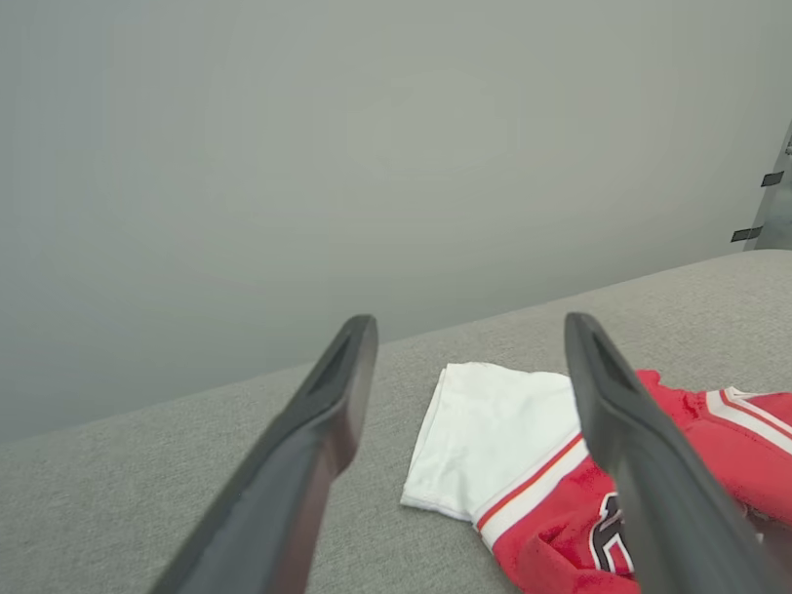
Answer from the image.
Depth reading at the white sleeve at pixel <503, 418>?
a) 16 centimetres
b) 31 centimetres
b
Please work out how wide the white sleeve at pixel <503, 418> is.
a) 5 centimetres
b) 3 centimetres
c) 8 centimetres
c
